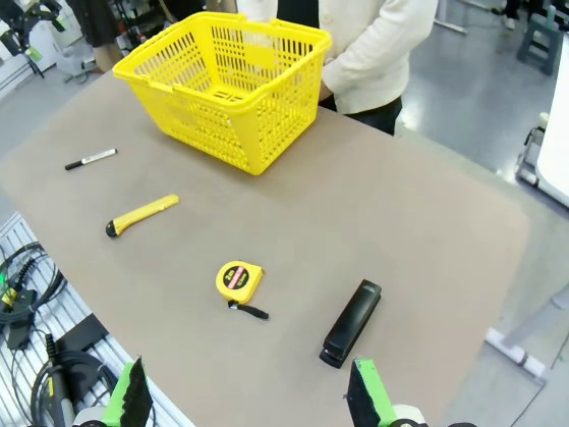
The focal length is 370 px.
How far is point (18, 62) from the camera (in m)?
3.25
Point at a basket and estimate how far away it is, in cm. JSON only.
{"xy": [227, 84], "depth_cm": 79.2}
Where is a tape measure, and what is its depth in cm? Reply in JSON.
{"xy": [238, 277], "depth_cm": 53.0}
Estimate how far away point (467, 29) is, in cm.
240.0
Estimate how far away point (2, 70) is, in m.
3.17
